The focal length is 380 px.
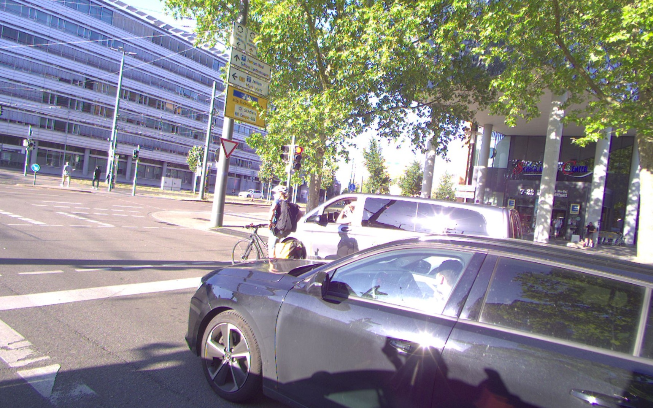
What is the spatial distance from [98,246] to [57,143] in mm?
55530

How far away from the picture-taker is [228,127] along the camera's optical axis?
75099 millimetres

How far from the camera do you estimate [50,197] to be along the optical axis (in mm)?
18592

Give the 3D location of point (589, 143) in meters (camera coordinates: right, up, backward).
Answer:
(7.80, 1.73, -10.88)

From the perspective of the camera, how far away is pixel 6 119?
1917 inches

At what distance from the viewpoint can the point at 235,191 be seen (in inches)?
3062

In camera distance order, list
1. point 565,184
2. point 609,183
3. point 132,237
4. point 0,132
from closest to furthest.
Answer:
1. point 132,237
2. point 565,184
3. point 609,183
4. point 0,132

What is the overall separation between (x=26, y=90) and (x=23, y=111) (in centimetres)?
252

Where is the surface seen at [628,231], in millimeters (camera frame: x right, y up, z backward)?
(25540, -2252, -30826)

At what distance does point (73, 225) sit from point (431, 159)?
25.3m

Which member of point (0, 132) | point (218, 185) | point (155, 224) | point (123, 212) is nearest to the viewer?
point (155, 224)

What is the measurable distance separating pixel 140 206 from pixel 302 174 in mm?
10605

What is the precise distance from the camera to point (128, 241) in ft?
31.4

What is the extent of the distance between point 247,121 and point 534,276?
1444 centimetres

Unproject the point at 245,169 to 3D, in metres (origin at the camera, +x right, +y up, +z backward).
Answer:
(-16.98, 6.99, -80.17)

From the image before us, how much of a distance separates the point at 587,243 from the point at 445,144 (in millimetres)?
15073

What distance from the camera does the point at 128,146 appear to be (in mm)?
59810

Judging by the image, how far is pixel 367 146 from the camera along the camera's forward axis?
39.2 m

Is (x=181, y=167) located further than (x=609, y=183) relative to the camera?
Yes

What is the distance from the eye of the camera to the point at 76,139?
54226 millimetres

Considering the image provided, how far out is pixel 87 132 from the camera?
181 feet

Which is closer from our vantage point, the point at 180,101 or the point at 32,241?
the point at 32,241

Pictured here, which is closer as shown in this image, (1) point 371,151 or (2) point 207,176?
(2) point 207,176
